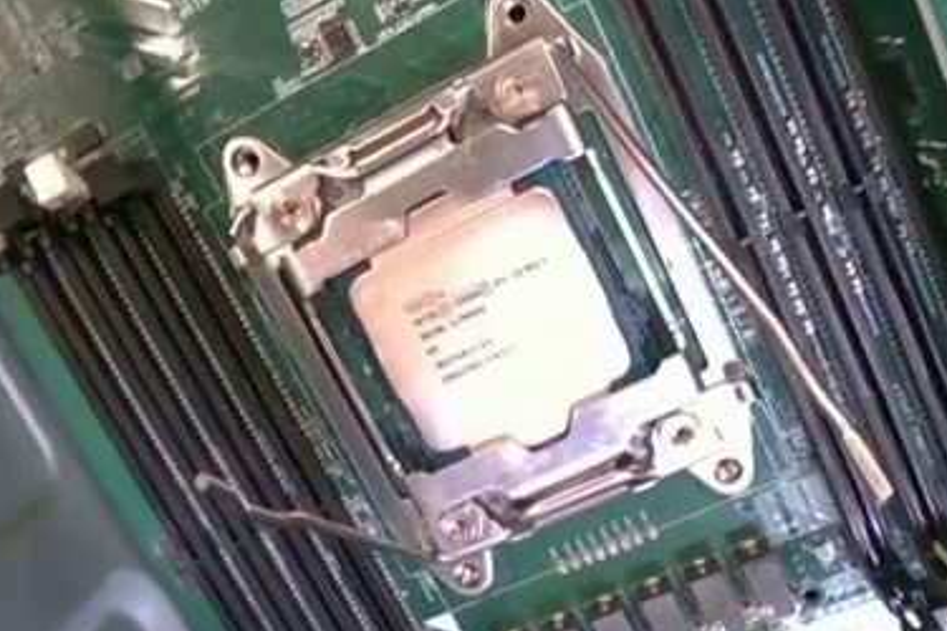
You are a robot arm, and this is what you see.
Estimate the cpu's real width, not how big it looks in the image.
a. 7.6 centimeters b. 4.3 centimeters
b. 4.3 centimeters
How far is the cpu from where the picture was taken?
a. 10.6 centimeters b. 18.3 centimeters
b. 18.3 centimeters
